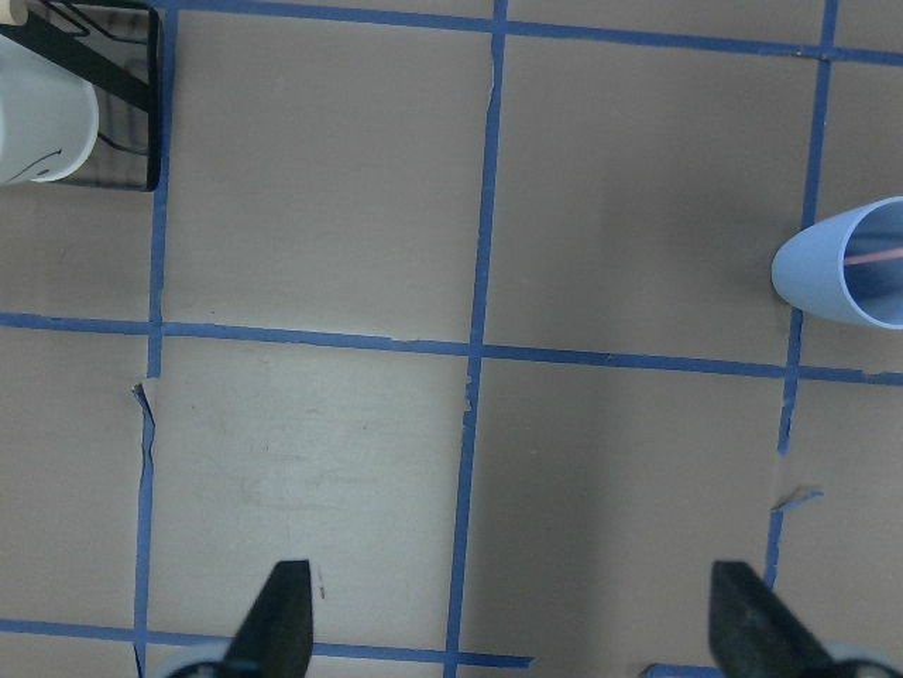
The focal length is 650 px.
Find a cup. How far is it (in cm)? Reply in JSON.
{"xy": [838, 269], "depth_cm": 38.7}
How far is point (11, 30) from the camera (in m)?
0.315
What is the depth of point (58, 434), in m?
0.497
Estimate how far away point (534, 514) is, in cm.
50.3
